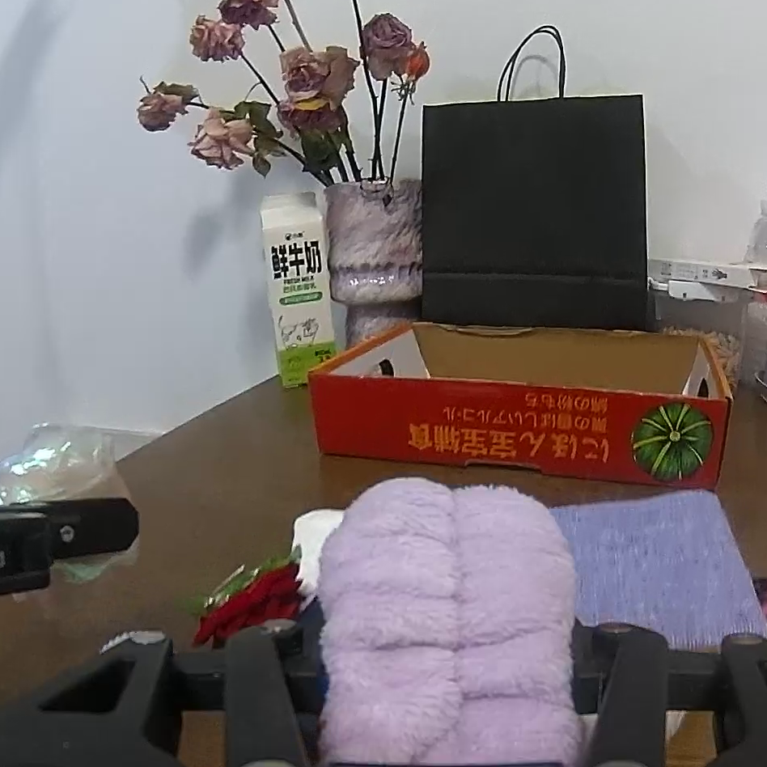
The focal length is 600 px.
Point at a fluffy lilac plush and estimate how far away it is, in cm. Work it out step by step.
Pixel: (447, 595)
Edge pixels: (325, 623), (571, 623)
Size in pixels = 571 - 325 = 246 px
Actual size: about 4.2 cm
Depth = focal length * actual size / size in pixels = 600 * 4.2 / 246 = 10.2 cm
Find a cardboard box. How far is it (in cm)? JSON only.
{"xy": [605, 405], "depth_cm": 40.8}
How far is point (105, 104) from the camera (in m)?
0.82
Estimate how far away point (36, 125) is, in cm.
87.9
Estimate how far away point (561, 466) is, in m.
0.44
